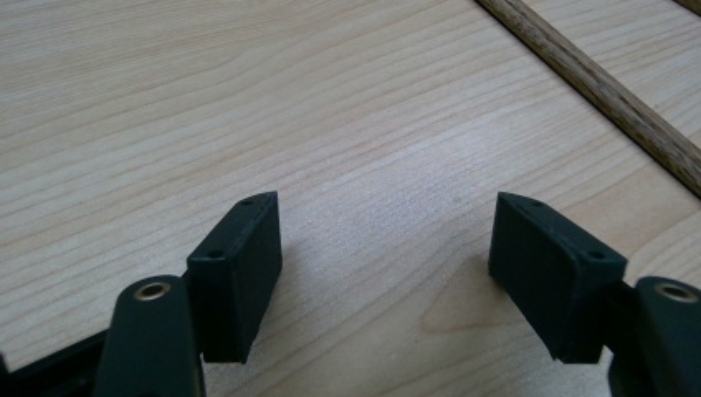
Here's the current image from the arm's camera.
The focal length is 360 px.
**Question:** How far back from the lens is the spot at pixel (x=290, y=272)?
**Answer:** 10.8 cm.

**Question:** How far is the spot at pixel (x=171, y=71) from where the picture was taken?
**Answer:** 15.0 cm, roughly.

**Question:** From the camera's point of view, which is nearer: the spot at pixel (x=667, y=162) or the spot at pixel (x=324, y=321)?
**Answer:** the spot at pixel (x=324, y=321)

